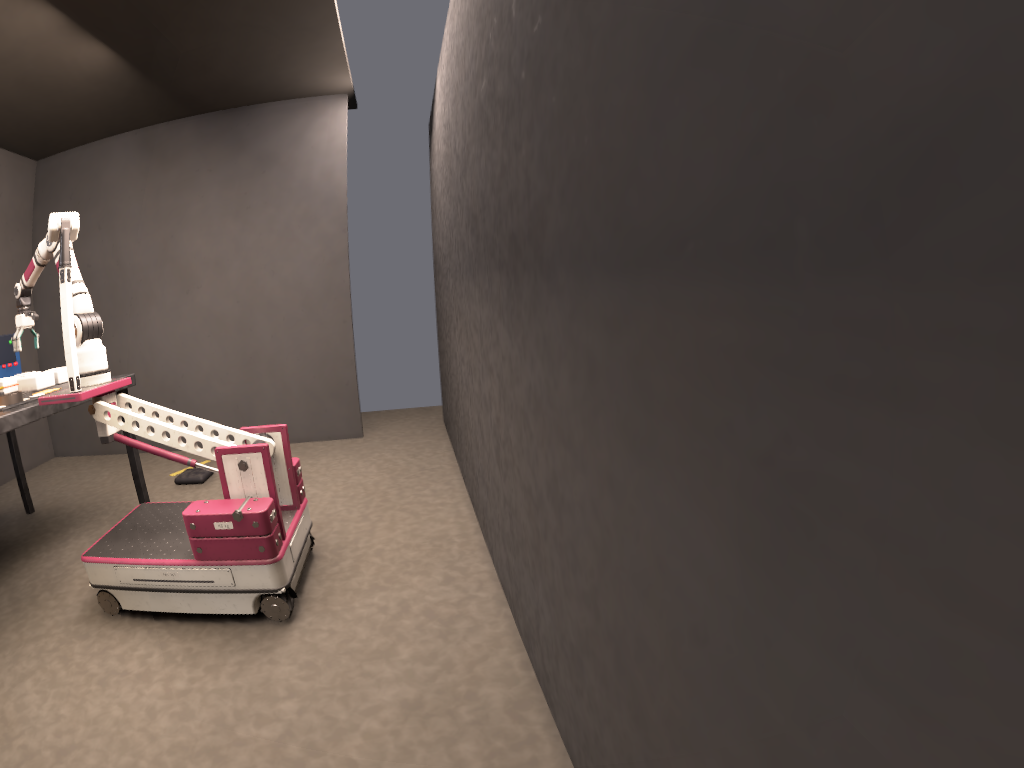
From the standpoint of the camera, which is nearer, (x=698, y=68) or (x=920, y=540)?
(x=920, y=540)

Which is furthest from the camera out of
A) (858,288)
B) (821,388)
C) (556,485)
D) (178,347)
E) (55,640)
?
(178,347)

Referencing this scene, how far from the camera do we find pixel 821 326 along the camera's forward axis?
9.39 inches

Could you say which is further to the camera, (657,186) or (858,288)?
(657,186)

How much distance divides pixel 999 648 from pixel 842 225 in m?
0.226

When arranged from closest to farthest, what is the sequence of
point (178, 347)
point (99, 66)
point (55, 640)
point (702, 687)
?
point (702, 687)
point (55, 640)
point (99, 66)
point (178, 347)

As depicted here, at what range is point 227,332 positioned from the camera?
313.8 cm

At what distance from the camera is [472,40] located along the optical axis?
1272mm

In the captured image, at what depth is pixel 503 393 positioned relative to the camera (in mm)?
1218

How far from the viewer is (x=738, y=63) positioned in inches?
10.27

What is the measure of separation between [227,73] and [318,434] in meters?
2.626

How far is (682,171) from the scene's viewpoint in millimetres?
358

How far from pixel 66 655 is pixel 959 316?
198.1cm

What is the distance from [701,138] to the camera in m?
0.324

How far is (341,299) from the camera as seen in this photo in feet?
10.796

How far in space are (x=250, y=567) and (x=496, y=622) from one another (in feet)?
2.491

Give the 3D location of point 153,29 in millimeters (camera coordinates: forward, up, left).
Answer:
(1593, 1861, 1882)

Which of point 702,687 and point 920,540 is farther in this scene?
point 702,687

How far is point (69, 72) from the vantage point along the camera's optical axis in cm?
159.8

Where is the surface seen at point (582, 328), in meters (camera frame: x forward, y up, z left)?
(0.630, 0.072, -0.092)

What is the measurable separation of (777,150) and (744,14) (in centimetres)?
10.6

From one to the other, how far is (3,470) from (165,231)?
227.1cm

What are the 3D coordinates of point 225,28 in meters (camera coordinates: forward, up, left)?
(1.830, 1.918, 1.546)
